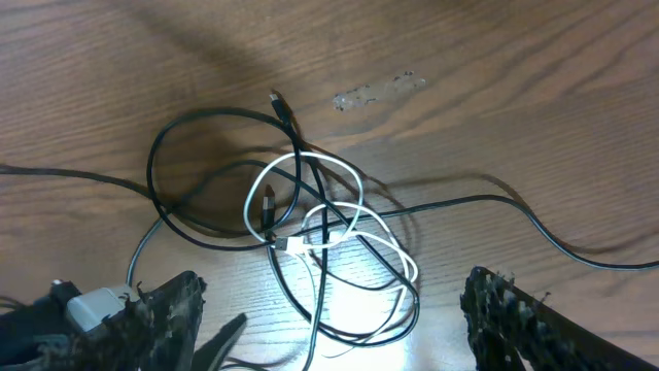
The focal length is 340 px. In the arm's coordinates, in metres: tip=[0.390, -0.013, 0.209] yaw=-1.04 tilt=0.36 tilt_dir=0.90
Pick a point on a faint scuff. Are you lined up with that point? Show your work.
Faint scuff: pixel (385, 91)
Spot straight below the gripper: (359, 200)
Offset right in the image ≈ 0.021 m
Offset up in the image ≈ 0.098 m
Image right, in the arm's axes = (cos(yaw), sin(yaw)) = (cos(-1.04), sin(-1.04)) = (0.506, -0.862)
Image up, in the arm's axes = (-sin(yaw), cos(yaw)) = (0.862, 0.506)
Move = offset right × image right + offset up × image up = 0.021 × (0.506, -0.862) + 0.098 × (0.862, 0.506) = (0.095, 0.031) m
Goal = tip + move = (0.390, -0.013) + (0.095, 0.031) = (0.485, 0.018) m
Length of the move = √(0.095² + 0.031²) = 0.100 m
Lined up (within 0.02 m)? 0.100 ≥ 0.02, so no
